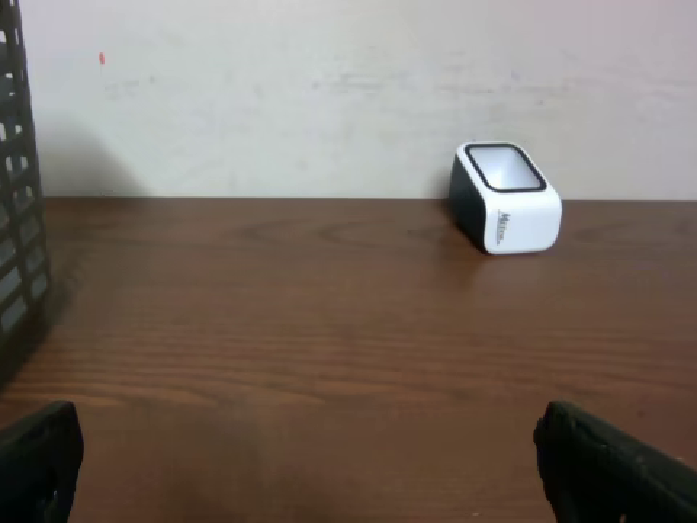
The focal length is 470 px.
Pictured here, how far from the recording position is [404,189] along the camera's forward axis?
2.090 feet

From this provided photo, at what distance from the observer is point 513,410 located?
0.331 metres

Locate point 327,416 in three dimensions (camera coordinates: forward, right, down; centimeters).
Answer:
(31.2, -1.5, 10.2)

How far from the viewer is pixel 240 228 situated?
53.2 cm

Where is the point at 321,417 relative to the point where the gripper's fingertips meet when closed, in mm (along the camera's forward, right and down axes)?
(215, -9, 69)

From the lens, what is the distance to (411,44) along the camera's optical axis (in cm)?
54.7

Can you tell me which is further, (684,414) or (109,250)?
(109,250)

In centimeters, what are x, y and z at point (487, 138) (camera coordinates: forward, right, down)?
(61.7, 17.4, -15.6)

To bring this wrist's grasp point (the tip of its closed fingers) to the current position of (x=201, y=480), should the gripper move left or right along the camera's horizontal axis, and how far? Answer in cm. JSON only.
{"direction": "left", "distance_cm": 7.5}

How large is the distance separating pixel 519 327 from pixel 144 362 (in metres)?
0.306

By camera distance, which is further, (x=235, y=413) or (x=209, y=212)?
(x=209, y=212)

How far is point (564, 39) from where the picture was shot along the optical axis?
568mm

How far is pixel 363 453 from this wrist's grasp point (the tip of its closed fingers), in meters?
0.212

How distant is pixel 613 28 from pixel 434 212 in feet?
0.948

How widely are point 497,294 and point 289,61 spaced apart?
34.2 centimetres

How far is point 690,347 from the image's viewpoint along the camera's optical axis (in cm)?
40.9

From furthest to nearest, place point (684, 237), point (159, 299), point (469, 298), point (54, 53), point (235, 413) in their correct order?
point (684, 237), point (54, 53), point (469, 298), point (159, 299), point (235, 413)

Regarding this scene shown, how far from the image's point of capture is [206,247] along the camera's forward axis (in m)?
0.490

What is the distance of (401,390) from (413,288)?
134mm

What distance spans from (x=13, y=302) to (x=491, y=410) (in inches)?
12.94

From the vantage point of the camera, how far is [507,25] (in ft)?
1.810

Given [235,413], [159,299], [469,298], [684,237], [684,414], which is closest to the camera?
[235,413]

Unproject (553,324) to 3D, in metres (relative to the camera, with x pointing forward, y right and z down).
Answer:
(0.420, 0.175, 0.054)

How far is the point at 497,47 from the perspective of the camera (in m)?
0.562

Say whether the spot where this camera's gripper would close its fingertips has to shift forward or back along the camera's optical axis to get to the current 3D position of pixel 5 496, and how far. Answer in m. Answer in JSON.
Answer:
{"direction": "back", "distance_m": 0.024}

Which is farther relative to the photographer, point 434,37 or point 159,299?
point 434,37

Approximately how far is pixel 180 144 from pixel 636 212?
0.596 m
